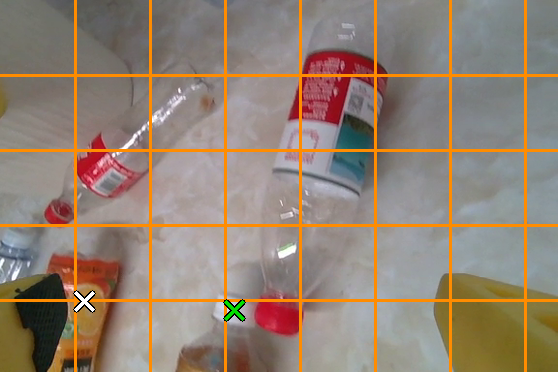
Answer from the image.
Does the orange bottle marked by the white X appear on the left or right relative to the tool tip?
left

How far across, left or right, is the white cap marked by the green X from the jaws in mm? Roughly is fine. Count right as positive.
-9

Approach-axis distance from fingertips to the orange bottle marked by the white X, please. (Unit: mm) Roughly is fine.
181

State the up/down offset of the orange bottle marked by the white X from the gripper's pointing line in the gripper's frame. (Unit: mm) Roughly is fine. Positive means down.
201

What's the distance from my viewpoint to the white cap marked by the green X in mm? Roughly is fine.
259

